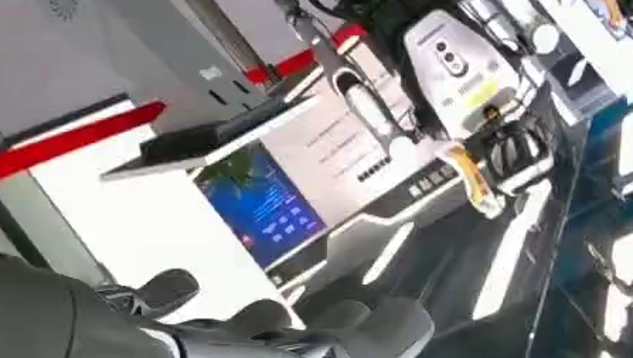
Input: depth from camera for the spot at pixel column 27, row 50
Report lengths in feet. Tell me briefly.
Output: Roughly 8.4 feet.
Input: How far are the spot at pixel column 82, row 13 and the spot at pixel column 329, row 41 from each other (feet)? Tell me briefly.
Output: Around 3.1 feet.
Input: Which one's nearer, the spot at pixel column 357, row 30 or the spot at pixel column 133, row 60? Answer in a sentence.
Output: The nearer one is the spot at pixel column 133, row 60.
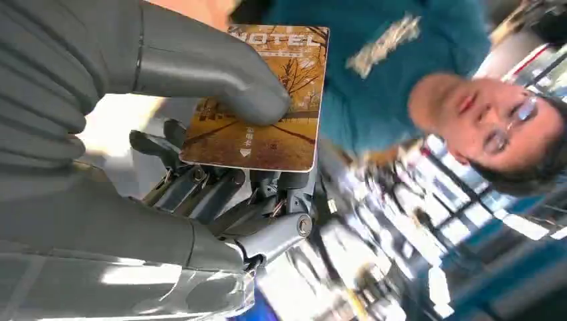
Input: depth from camera for the spot at pixel column 330, row 184
Report lengths in feet. Tell me briefly.
Output: Roughly 7.4 feet.
Input: How far are the spot at pixel column 330, row 184 and the spot at pixel column 471, row 19 from each other (feet)? Tell me briefly.
Output: Around 5.5 feet.
Input: Which one's nearer, the spot at pixel column 400, row 65 or the spot at pixel column 343, row 289? Answer in a sentence.
Output: The nearer one is the spot at pixel column 400, row 65.
